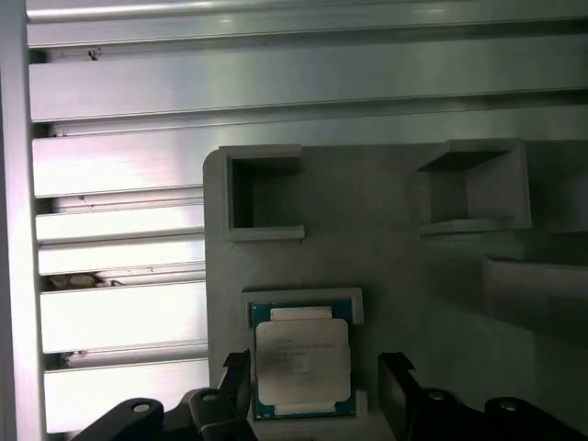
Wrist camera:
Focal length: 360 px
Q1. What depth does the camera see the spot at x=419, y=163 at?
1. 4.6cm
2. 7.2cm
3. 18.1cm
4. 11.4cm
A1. 3

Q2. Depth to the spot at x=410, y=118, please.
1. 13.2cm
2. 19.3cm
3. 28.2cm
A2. 2

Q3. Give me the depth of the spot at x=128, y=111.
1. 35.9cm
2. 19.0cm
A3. 2

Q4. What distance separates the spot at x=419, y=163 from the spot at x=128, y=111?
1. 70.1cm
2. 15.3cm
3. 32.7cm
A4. 2

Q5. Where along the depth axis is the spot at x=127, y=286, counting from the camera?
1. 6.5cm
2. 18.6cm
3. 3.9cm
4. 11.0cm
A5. 2

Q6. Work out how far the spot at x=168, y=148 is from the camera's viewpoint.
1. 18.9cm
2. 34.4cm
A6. 1

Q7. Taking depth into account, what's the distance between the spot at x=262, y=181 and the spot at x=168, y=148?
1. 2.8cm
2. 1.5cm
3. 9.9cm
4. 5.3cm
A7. 4

